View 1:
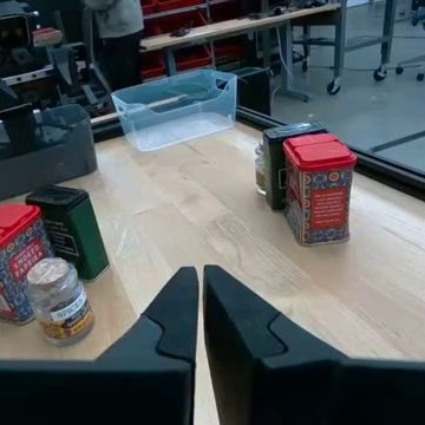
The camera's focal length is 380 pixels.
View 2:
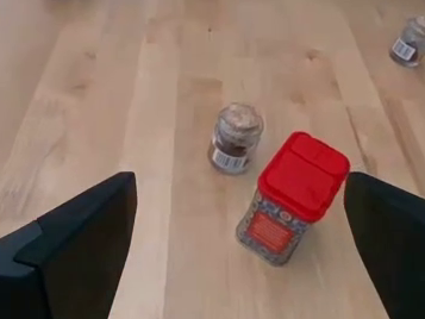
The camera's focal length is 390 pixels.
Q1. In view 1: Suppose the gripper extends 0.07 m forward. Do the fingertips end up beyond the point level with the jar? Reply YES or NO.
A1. NO

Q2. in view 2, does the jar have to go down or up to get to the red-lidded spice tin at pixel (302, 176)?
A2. Down

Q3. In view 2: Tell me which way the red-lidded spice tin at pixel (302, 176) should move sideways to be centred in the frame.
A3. Left

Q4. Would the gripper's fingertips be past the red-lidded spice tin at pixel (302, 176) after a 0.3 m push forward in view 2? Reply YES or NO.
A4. YES

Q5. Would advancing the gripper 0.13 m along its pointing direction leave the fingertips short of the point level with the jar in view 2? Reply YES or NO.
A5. YES

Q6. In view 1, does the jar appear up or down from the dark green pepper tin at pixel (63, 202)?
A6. Down

